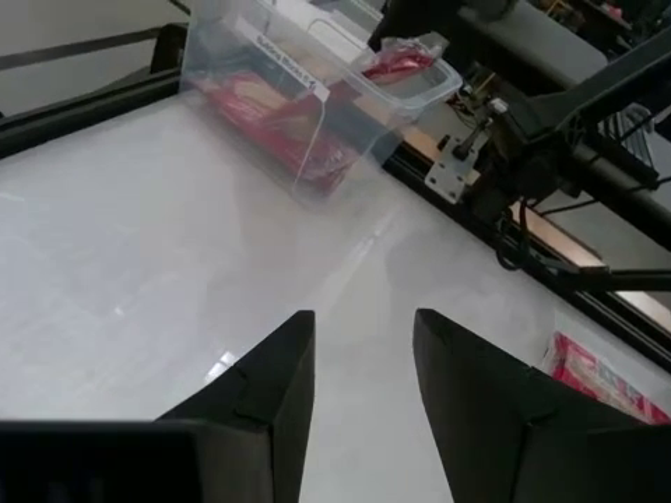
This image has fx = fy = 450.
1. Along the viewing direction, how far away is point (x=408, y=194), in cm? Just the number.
57.1
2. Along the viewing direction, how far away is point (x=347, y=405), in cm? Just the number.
33.2
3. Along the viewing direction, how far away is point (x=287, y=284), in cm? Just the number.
38.3
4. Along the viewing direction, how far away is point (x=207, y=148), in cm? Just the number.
45.1
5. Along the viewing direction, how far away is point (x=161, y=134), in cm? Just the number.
43.3
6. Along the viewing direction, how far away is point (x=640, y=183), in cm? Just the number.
82.6
